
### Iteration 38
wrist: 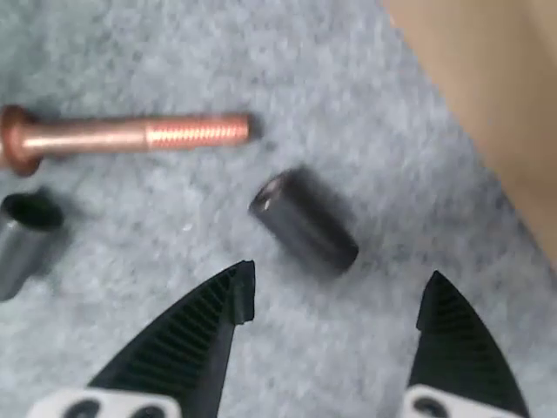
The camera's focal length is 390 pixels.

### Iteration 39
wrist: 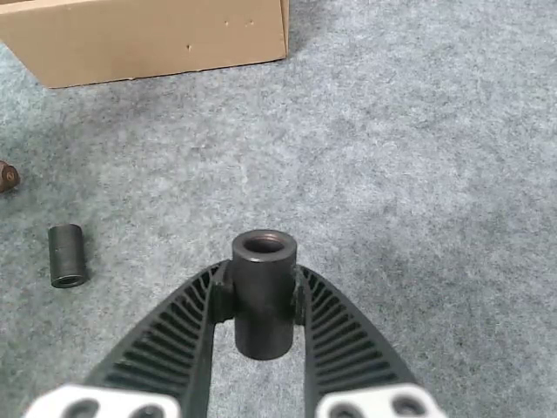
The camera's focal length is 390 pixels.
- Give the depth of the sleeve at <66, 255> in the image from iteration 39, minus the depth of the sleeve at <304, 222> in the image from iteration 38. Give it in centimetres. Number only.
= 10.6
